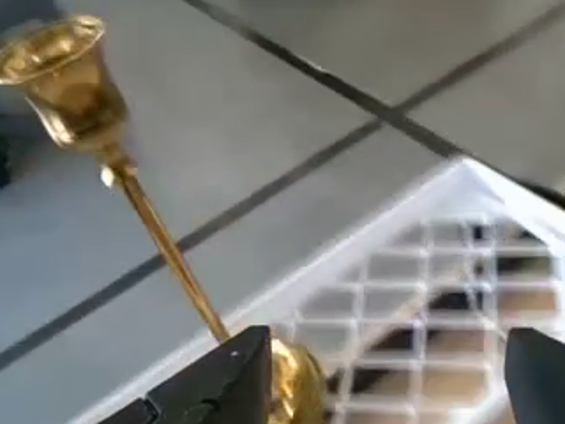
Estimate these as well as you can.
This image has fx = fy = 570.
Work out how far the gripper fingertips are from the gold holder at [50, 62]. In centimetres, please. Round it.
Approximately 12 cm.
